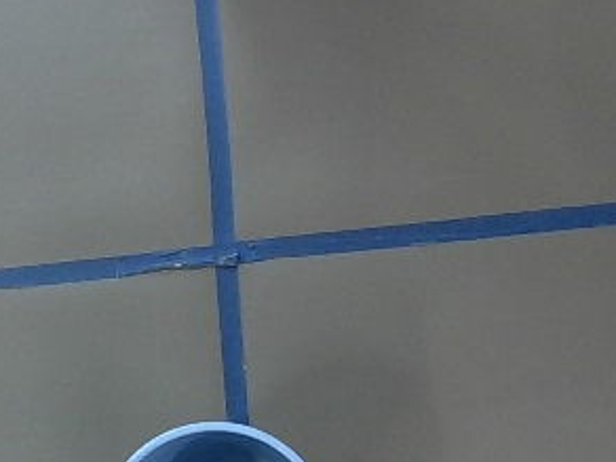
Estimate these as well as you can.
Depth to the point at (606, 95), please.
44.3 centimetres
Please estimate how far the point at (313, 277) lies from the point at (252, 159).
6.1 centimetres
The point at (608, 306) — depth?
42.6 centimetres
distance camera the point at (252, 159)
44.6 centimetres
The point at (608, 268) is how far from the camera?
42.9 centimetres
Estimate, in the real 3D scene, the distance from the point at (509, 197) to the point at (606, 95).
6.1 centimetres
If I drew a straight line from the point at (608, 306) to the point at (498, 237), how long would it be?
5.4 centimetres
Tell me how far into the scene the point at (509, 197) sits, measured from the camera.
43.7 centimetres
